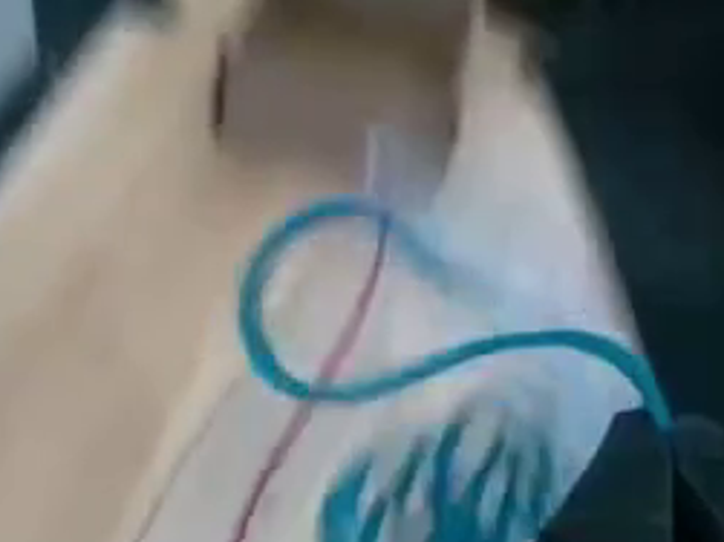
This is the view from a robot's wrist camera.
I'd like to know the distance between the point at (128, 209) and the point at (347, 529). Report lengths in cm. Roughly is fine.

16 centimeters

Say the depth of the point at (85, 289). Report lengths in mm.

389 millimeters

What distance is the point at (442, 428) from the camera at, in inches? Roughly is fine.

15 inches

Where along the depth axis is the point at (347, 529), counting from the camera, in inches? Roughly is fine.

13 inches

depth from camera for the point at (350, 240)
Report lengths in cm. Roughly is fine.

43 centimeters

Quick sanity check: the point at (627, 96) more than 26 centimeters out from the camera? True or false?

false

